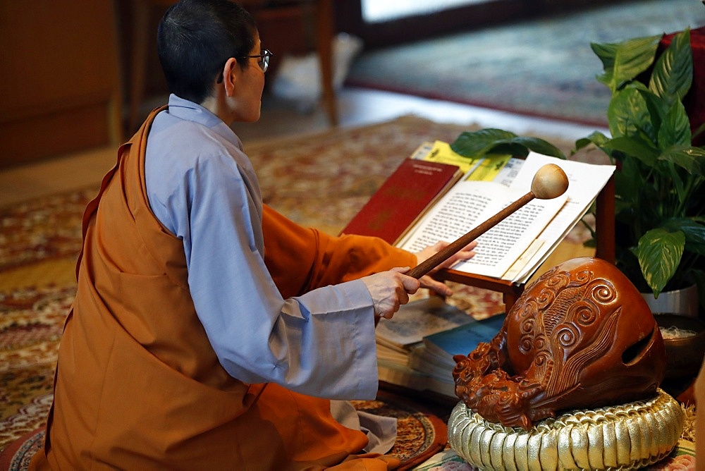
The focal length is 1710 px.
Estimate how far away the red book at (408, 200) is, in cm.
349.6
